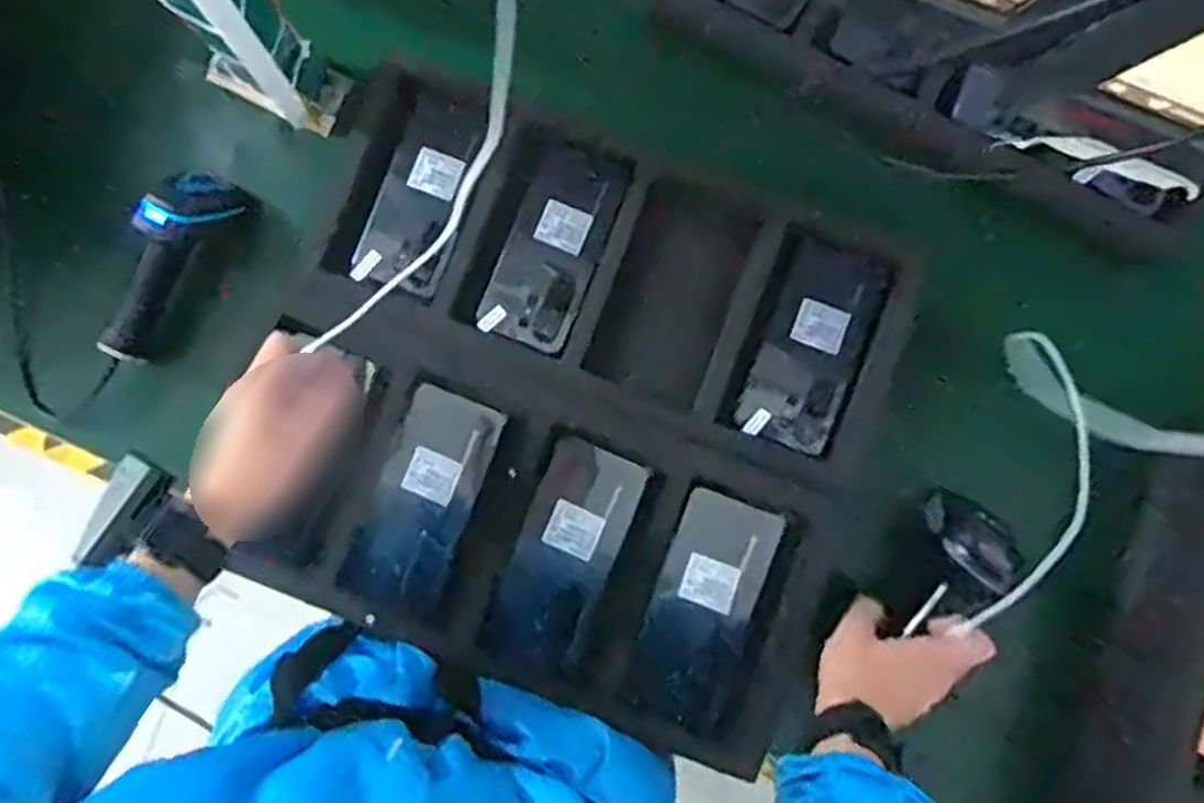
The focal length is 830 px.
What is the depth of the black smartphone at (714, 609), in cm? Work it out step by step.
Edge pixels: (741, 501), (664, 720)
True size across the view ≈ 18.0 cm
Apparent size = √((741 − 664)² + (720 − 501)²) = 232 px
Depth = focal length × true size / apparent size = 830 × 18.0 / 232 = 64.4 cm
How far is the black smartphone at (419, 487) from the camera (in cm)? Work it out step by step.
Edge pixels: (460, 396), (381, 608)
True size across the view ≈ 18.0 cm
Apparent size = √((460 − 381)² + (608 − 396)²) = 226 px
Depth = focal length × true size / apparent size = 830 × 18.0 / 226 = 66.1 cm
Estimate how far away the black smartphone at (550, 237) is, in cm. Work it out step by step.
Edge pixels: (593, 151), (514, 341)
True size across the view ≈ 17.6 cm
Apparent size = √((593 − 514)² + (341 − 151)²) = 206 px
Depth = focal length × true size / apparent size = 830 × 17.6 / 206 = 70.9 cm
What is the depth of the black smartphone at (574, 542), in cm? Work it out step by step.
Edge pixels: (605, 449), (516, 664)
True size across the view ≈ 18.4 cm
Apparent size = √((605 − 516)² + (664 − 449)²) = 233 px
Depth = focal length × true size / apparent size = 830 × 18.4 / 233 = 65.5 cm
